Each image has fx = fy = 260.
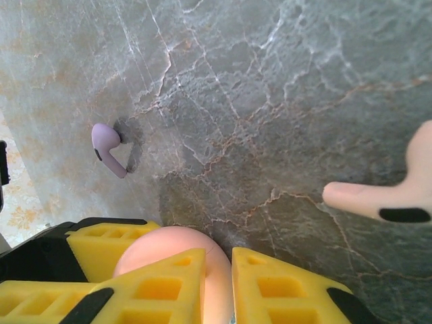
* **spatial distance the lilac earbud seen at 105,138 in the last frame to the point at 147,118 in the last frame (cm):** 3
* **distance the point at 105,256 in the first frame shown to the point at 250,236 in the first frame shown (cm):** 7
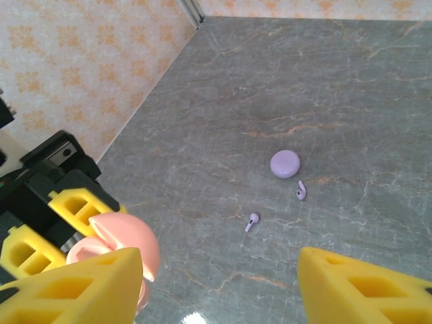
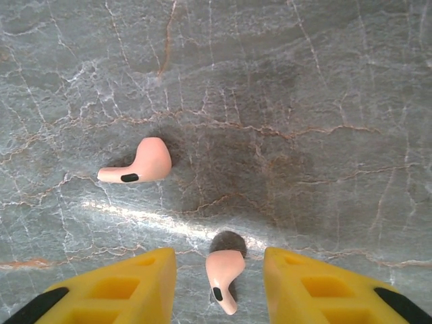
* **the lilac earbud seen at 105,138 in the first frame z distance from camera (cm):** 14
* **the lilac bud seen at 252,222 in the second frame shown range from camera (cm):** 43
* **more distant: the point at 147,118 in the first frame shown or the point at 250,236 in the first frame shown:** point at 147,118 in the first frame shown
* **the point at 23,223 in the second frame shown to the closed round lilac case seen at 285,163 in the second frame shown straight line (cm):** 37
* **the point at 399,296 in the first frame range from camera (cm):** 6
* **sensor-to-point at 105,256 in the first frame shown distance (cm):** 12
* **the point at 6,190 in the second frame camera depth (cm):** 15
